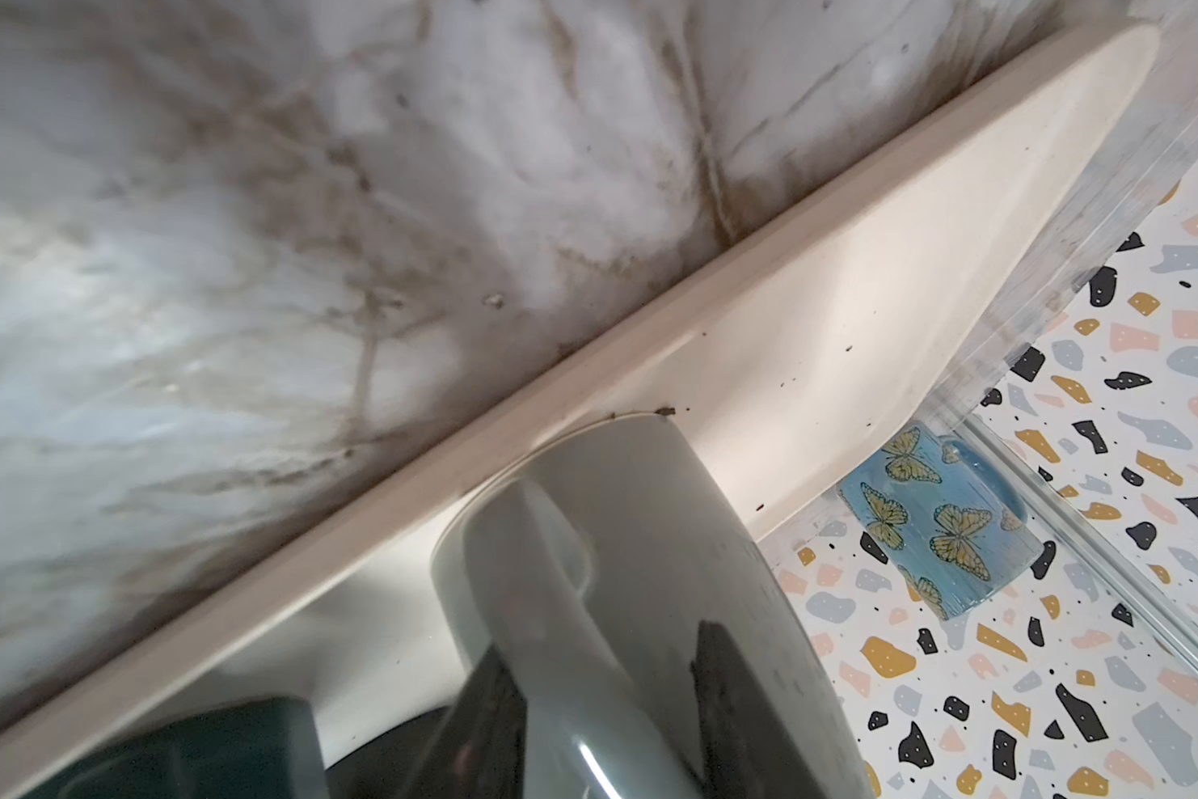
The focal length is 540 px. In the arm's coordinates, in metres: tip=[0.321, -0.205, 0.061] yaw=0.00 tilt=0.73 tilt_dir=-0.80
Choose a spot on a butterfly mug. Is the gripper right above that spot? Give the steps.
Butterfly mug: pixel (930, 499)
Going straight down, the gripper lands at: (502, 435)
Error right in the picture: about 0.248 m
Error up in the picture: about -0.265 m
Picture right, in the arm's axes = (cos(yaw), sin(yaw)) = (cos(0.00), sin(0.00)) = (1.000, 0.000)
Picture up, in the arm's axes = (-sin(yaw), cos(yaw)) = (0.000, 1.000)
Move = error right * picture right + error up * picture up = 0.248 * (1.000, 0.000) + (-0.265) * (0.000, 1.000) = (0.248, -0.265) m
Goal = tip + move = (0.321, -0.205) + (0.248, -0.265) = (0.569, -0.470) m
Length of the move = sqrt(0.248^2 + (-0.265)^2) = 0.363 m
Lined up (within 0.02 m)? 0.363 >= 0.02, so no
